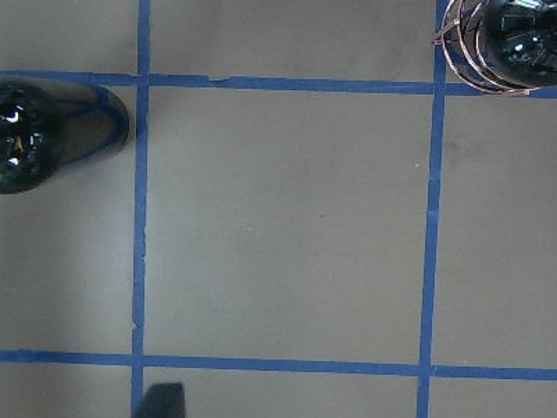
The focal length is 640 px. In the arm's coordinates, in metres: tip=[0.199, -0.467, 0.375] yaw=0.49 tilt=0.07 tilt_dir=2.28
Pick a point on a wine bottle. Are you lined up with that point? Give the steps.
Wine bottle: at (550, 17)
Where the gripper would land: (353, 215)
Error right in the image ≈ 0.102 m
Error up in the image ≈ 0.125 m
Image right, in the arm's axes = (cos(yaw), sin(yaw)) = (cos(0.49), sin(0.49)) = (0.882, 0.471)
Image up, in the arm's axes = (-sin(yaw), cos(yaw)) = (-0.471, 0.882)
Move = error right · image right + error up · image up = 0.102 · (0.882, 0.471) + 0.125 · (-0.471, 0.882) = (0.031, 0.158) m
Goal = tip + move = (0.199, -0.467) + (0.031, 0.158) = (0.230, -0.309) m
Length of the move = √(0.031² + 0.158²) = 0.161 m
Lined up (within 0.02 m)? 0.161 ≥ 0.02, so no
